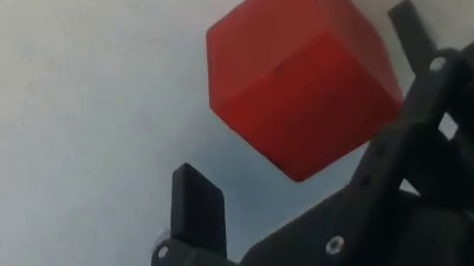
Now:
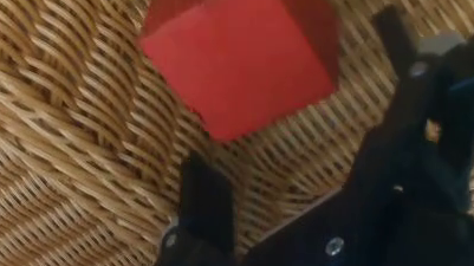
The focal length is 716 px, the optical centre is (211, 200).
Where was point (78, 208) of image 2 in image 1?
out of view
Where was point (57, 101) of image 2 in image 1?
out of view
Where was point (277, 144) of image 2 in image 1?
out of view
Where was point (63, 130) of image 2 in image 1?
out of view
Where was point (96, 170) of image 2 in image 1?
out of view
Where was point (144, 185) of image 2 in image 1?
out of view
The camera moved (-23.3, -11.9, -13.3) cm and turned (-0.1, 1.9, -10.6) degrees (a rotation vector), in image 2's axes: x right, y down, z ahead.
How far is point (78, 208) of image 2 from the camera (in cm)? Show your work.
Same point in image 1: out of view, so can't triangulate
Estimated depth ≈ 37.4 cm
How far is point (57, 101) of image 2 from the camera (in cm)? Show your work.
Same point in image 1: out of view, so can't triangulate
Estimated depth ≈ 26.7 cm
